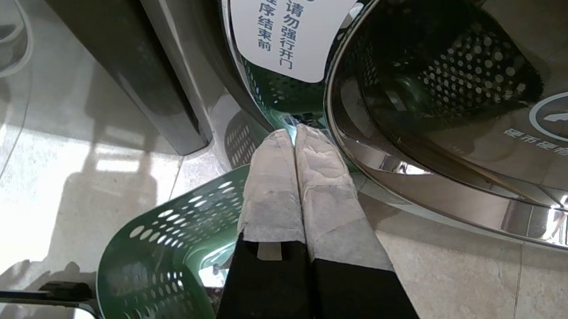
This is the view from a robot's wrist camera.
1. The spot at pixel (144, 288) — depth, in meters? Just the number.
0.500
2. Give me the range from the camera to the spot at pixel (512, 32). Report lengths in meters. Just the number.
0.171
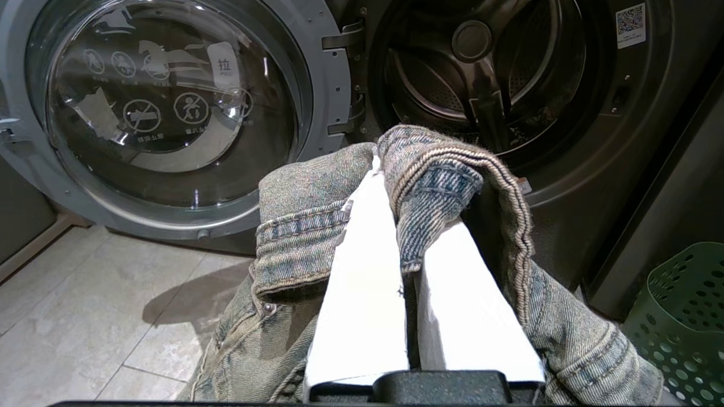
3. The spot at pixel (600, 222) — depth, in meters? Just the number.
0.826
4. Give me the range from the camera to the spot at pixel (554, 250). Report lengths in meters. Just the number.
0.892
